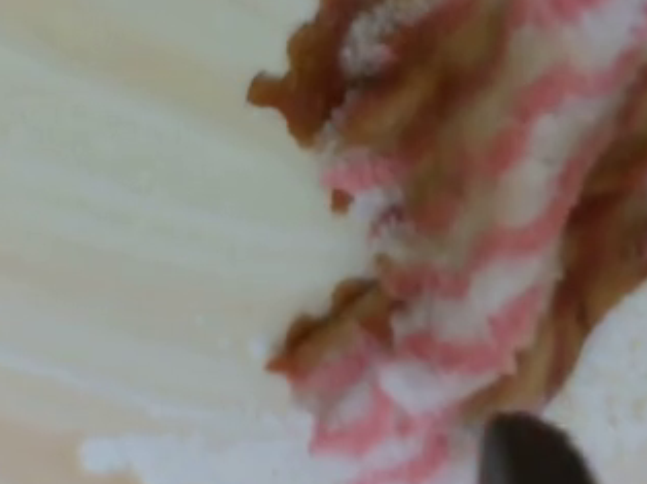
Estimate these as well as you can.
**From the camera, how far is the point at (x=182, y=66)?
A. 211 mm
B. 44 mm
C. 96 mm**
A

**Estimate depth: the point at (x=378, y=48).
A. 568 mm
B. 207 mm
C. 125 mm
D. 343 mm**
B

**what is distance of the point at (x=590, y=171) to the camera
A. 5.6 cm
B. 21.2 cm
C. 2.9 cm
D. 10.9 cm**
B

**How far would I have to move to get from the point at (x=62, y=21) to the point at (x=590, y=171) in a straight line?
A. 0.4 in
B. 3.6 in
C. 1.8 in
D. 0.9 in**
B

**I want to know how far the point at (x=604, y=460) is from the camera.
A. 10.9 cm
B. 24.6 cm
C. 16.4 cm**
B

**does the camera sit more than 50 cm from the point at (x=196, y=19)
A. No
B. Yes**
A

